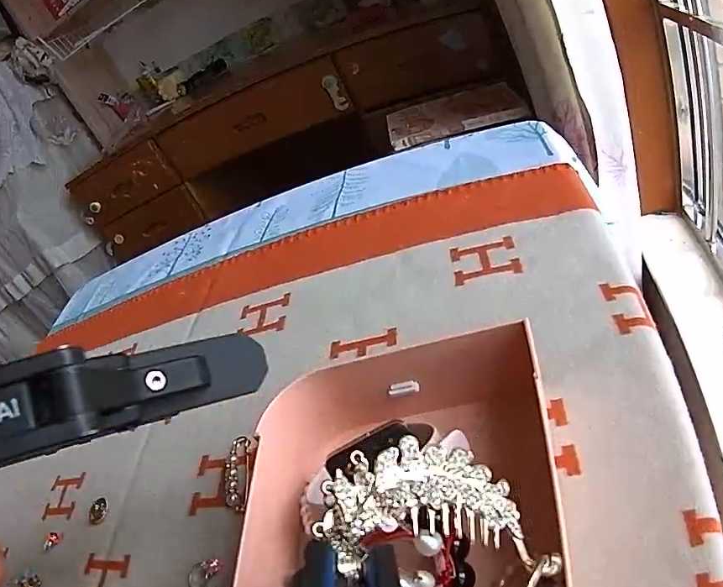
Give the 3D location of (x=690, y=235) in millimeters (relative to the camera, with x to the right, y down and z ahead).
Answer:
(594, -143, 803)

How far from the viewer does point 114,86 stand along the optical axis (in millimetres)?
1549

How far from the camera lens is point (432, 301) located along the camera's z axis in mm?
335

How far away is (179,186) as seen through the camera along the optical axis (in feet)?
4.275

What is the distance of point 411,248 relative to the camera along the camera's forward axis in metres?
0.392

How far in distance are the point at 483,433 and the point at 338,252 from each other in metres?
0.233

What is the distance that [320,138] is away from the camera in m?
1.311

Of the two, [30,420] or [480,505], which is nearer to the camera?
[30,420]

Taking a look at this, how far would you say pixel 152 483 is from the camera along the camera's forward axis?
1.012 ft

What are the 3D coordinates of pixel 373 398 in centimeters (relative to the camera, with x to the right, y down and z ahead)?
(0.6, 5.3, 25.5)

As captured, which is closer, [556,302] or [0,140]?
[556,302]

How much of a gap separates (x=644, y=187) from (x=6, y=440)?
99.1 centimetres

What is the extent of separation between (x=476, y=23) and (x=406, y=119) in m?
0.306

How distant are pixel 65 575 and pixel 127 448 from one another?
0.110m

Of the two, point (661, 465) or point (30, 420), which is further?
point (661, 465)

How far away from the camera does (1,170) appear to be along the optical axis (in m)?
1.287

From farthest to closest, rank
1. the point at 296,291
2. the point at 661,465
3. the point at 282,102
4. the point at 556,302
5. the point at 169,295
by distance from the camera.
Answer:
the point at 282,102
the point at 169,295
the point at 296,291
the point at 556,302
the point at 661,465

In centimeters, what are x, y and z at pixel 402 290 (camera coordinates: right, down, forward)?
(2.8, -0.3, 35.6)

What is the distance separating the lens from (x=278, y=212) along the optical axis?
0.561m

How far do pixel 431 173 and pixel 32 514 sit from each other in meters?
0.477

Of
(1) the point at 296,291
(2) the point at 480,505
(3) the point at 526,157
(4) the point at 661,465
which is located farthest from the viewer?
(3) the point at 526,157

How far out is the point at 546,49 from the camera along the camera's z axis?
23.49 inches
